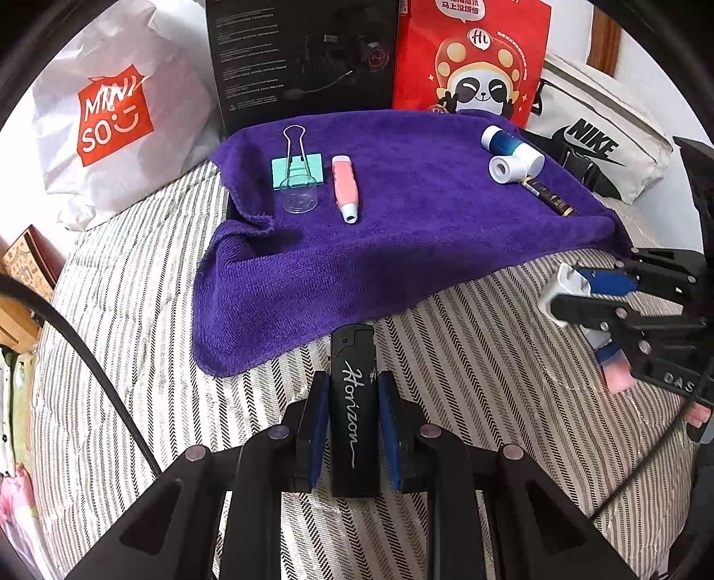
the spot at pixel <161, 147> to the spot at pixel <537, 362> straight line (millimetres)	360
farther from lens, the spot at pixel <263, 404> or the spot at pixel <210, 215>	spot at pixel <210, 215>
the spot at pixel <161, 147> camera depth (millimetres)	188
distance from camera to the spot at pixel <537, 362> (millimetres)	130
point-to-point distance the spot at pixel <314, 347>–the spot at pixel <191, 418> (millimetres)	76
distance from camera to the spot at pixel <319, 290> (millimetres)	126
